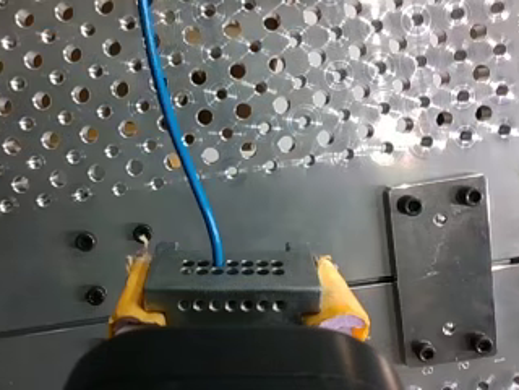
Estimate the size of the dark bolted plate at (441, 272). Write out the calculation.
True size ≈ 9.9 cm
Edges: (434, 179), (448, 361)
Apparent size = sqrt((448 - 434)^2 + (361 - 179)^2) = 183 px
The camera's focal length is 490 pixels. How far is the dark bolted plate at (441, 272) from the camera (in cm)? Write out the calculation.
Distance = focal length * true size / apparent size = 490 * 9.9 / 183 = 26.5 cm
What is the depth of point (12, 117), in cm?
25.0
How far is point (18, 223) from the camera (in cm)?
25.9
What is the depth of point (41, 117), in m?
0.250
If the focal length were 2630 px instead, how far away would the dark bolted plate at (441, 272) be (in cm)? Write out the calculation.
Distance = focal length * true size / apparent size = 2630 * 9.9 / 183 = 142.3 cm
